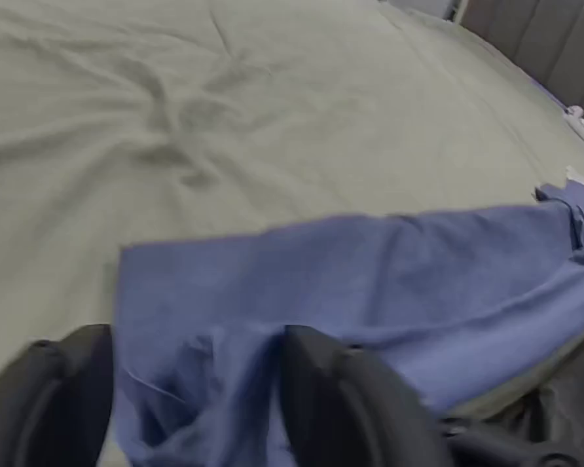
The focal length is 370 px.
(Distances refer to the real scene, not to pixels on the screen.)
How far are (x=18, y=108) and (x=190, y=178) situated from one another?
0.16 m

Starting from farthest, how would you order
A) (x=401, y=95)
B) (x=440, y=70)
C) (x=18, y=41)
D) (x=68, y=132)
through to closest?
(x=440, y=70) > (x=401, y=95) > (x=18, y=41) > (x=68, y=132)

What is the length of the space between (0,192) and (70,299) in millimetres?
89

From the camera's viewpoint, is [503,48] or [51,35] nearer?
[51,35]

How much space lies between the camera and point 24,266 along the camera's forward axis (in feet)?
0.52

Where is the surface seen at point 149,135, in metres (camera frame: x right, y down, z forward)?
(-0.104, -0.072, 0.253)

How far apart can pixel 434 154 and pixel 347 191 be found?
0.16 meters

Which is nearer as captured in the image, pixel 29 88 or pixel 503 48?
pixel 29 88

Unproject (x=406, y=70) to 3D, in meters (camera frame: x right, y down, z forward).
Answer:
(0.204, -0.260, 0.573)

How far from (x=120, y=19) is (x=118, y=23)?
21 mm

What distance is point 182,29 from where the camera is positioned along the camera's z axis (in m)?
0.41

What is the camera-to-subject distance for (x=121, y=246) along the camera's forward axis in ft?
0.62

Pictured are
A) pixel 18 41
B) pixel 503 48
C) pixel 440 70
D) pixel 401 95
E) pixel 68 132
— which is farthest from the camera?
pixel 503 48

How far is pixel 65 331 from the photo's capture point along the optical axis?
0.15 m

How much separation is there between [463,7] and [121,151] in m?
1.55

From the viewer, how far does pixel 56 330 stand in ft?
0.48

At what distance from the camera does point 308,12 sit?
0.64 metres

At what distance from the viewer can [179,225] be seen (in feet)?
0.70

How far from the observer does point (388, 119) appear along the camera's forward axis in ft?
1.34

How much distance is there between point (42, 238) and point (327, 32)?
57.3 centimetres

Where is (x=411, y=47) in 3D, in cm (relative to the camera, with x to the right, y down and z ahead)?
(27.2, -37.4, 70.6)

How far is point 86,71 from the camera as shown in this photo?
28.4 centimetres

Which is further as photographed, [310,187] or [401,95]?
[401,95]
